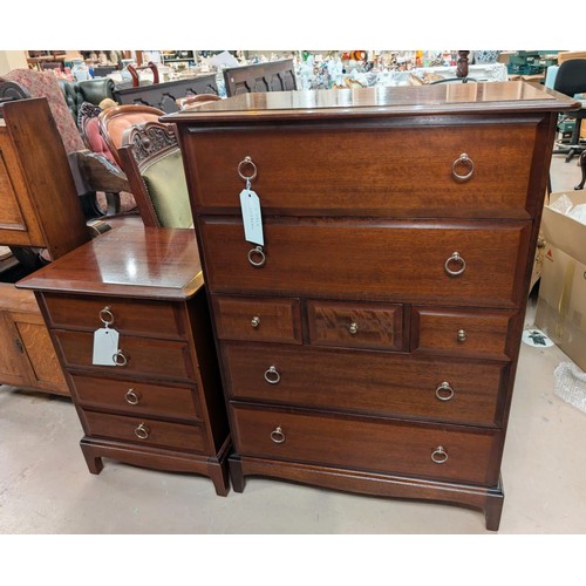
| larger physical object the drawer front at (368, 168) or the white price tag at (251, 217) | The drawer front. |
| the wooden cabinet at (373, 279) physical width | 74cm. |
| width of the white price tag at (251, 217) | 4cm. |
